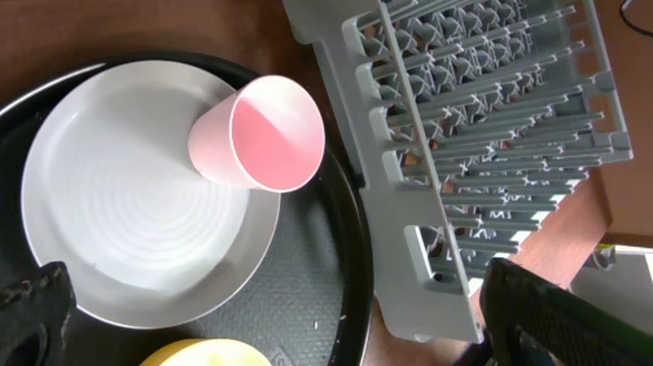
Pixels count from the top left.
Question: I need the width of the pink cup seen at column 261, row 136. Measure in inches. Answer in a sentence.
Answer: The pink cup seen at column 261, row 136 is approximately 3.8 inches in width.

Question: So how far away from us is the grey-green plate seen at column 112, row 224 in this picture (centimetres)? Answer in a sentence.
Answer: From the viewpoint of this photo, the grey-green plate seen at column 112, row 224 is 29.0 centimetres away.

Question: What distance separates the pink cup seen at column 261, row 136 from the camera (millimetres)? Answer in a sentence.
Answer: The pink cup seen at column 261, row 136 is at a depth of 323 millimetres.

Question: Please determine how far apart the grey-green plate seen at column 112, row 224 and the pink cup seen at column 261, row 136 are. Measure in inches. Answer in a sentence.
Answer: In the real scene, the grey-green plate seen at column 112, row 224 and the pink cup seen at column 261, row 136 are separated by 4.8 inches, point to point.

